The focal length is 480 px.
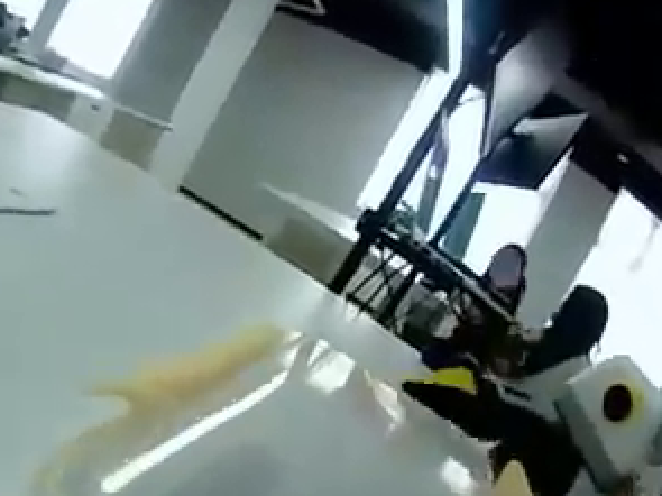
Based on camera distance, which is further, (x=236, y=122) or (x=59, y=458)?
(x=236, y=122)

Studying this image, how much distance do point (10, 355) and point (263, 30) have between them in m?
5.56

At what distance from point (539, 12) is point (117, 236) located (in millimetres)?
737

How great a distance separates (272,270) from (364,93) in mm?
4673

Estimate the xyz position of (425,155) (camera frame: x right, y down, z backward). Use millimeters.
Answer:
(196, -187, -943)

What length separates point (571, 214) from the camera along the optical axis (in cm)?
480.4

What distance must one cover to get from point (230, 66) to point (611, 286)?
4.66 m

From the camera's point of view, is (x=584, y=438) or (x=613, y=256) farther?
(x=613, y=256)

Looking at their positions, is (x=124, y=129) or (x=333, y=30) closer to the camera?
(x=124, y=129)

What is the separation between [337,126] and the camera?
5.00 meters

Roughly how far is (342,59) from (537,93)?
4.27 metres

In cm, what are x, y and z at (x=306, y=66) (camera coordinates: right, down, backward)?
(-18.9, -203.2, -505.3)

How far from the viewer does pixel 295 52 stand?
5.07m

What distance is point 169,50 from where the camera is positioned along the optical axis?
416.2 cm

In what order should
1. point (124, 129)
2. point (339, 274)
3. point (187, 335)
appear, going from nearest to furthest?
point (187, 335) → point (339, 274) → point (124, 129)

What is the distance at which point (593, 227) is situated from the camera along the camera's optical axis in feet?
15.59

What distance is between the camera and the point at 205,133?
477.0 centimetres

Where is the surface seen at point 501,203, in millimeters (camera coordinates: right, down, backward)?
(1887, -520, -4961)

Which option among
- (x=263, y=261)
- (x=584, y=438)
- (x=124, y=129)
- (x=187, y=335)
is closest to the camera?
(x=584, y=438)

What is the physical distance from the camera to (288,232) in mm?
2477

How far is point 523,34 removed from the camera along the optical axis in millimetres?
686

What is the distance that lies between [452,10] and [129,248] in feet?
11.48

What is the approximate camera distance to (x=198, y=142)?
15.495ft
